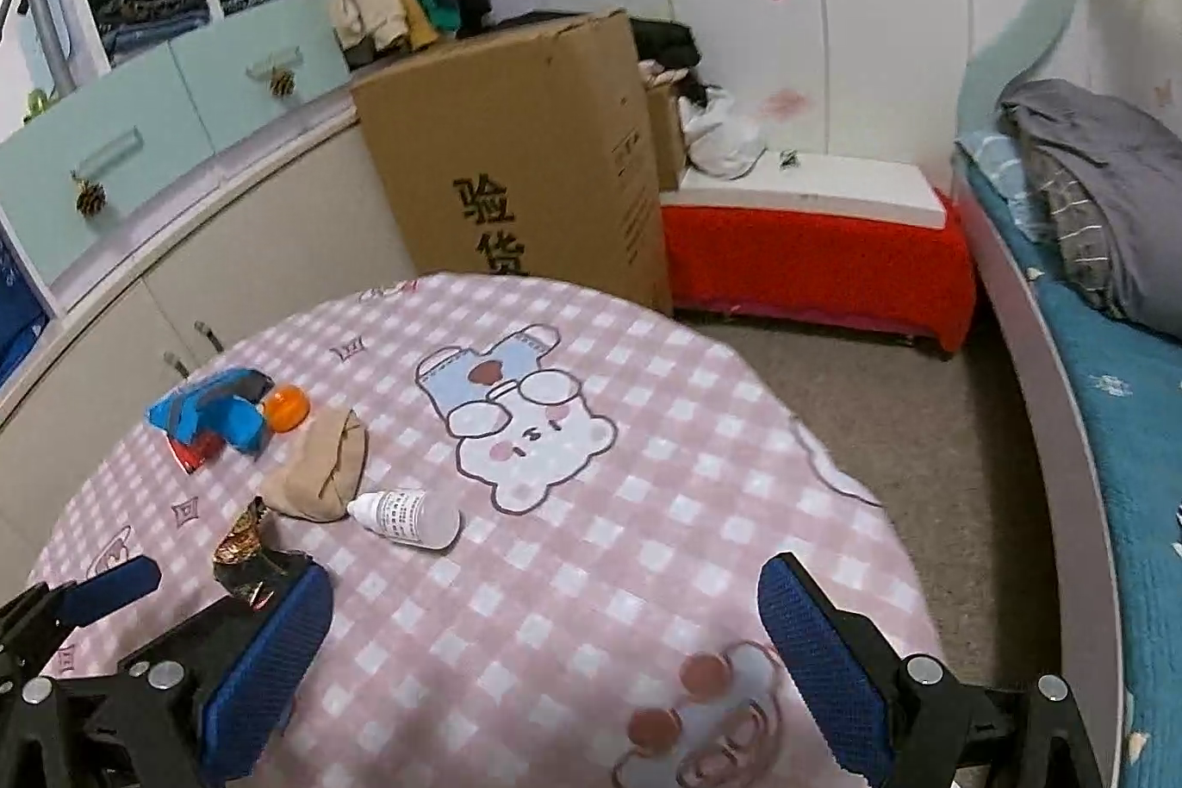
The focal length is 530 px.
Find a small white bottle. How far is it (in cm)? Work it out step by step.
Location: (425, 520)
Edges: (399, 542), (410, 490)
Size in the image = sqrt((410 - 399)^2 + (542 - 490)^2) = 53 px
Real size: about 2.3 cm
Depth = focal length * real size / size in the image = 530 * 2.3 / 53 = 23.0 cm
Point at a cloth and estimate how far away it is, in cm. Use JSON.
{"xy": [315, 489], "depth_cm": 23.7}
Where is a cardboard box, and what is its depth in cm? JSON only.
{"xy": [669, 146], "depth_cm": 108.1}
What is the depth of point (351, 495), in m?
0.249
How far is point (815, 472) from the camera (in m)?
0.203
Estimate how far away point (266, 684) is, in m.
0.077
